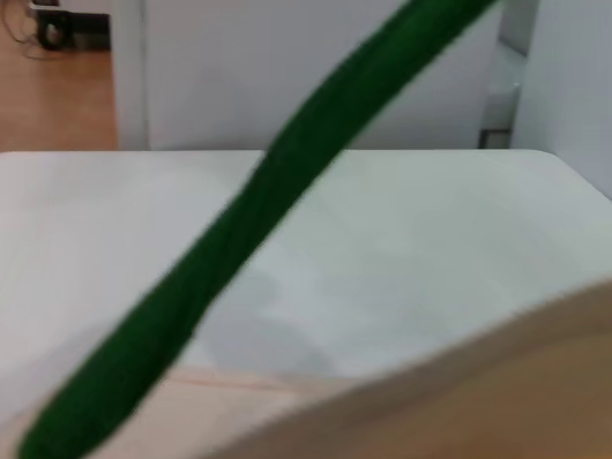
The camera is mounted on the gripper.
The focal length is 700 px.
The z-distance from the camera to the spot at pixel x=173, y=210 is 62.5 cm.
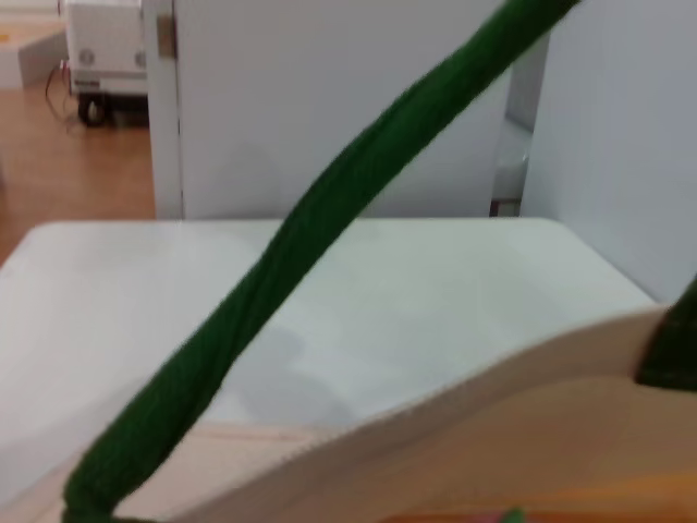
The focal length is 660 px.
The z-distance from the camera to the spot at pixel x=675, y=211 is 60.8 cm.
